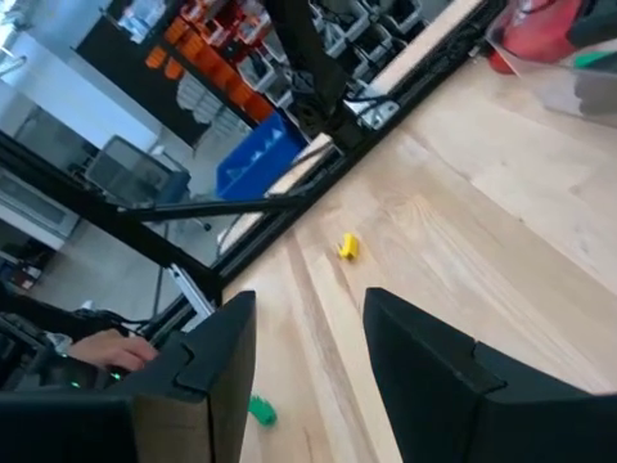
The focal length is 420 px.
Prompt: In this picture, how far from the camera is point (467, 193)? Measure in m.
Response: ~0.49 meters

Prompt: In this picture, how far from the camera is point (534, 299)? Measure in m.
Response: ~0.37 meters

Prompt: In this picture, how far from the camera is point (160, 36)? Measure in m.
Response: ~2.32 meters

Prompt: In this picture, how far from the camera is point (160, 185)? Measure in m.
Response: ~3.35 meters

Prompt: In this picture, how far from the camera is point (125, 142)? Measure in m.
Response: ~3.21 meters

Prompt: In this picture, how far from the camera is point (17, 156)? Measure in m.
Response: ~0.56 meters

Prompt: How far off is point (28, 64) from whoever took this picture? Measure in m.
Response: ~4.32 meters

